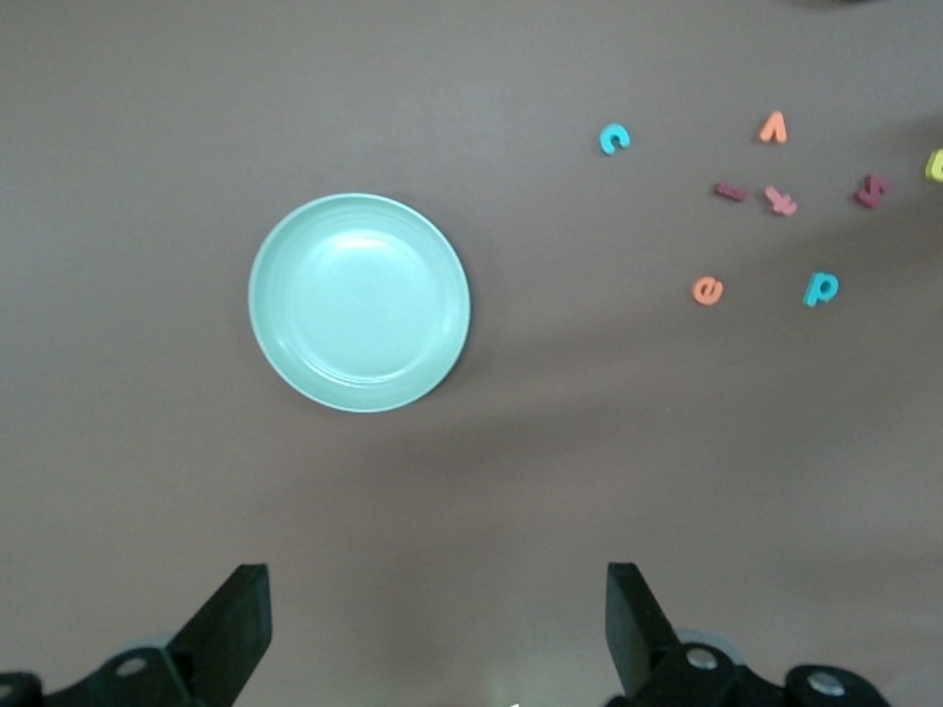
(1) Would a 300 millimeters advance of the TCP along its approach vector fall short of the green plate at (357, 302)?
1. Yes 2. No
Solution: 1
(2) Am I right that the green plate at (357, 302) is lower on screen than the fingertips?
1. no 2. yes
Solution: 1
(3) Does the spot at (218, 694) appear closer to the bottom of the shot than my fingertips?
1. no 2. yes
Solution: 2
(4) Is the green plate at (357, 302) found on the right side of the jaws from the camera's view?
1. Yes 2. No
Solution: 2
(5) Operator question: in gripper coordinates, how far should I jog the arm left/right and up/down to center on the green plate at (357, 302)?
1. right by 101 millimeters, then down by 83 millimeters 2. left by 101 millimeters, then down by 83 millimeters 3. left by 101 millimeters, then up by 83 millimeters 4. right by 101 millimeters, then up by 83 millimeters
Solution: 3
